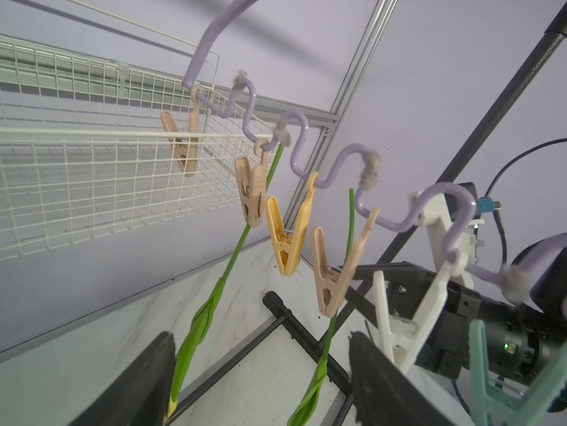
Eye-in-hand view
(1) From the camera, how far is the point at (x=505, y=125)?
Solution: ~0.502 metres
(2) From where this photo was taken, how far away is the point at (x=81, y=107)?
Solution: ~0.247 metres
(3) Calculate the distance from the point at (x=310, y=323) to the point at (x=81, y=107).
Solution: ~0.579 metres
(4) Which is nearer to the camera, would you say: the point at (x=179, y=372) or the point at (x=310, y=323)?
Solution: the point at (x=179, y=372)
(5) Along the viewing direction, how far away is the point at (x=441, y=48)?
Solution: ~0.535 metres
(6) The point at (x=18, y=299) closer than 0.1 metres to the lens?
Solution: no
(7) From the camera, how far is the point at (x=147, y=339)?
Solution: ~0.414 metres
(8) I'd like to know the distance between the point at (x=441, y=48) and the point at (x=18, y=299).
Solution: ~0.871 metres
